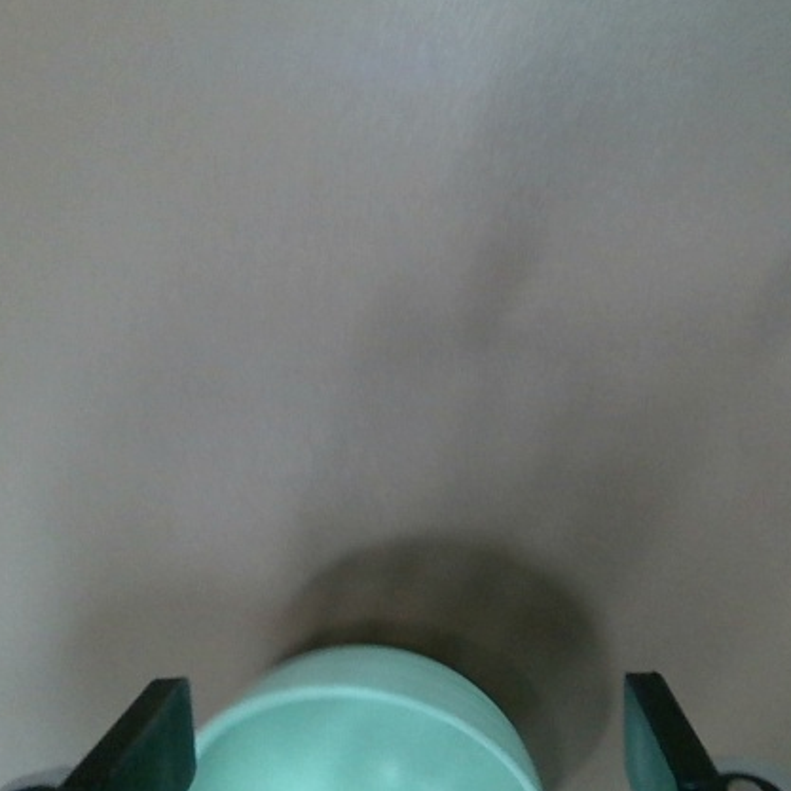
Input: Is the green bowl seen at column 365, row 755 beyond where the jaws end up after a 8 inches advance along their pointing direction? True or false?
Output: false
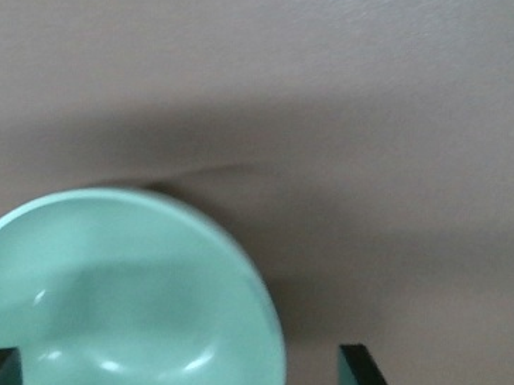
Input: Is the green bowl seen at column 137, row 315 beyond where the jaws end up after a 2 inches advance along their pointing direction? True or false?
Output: true
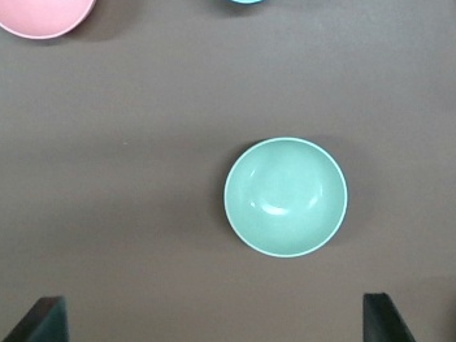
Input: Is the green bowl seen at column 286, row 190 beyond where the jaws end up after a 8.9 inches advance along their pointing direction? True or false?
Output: true
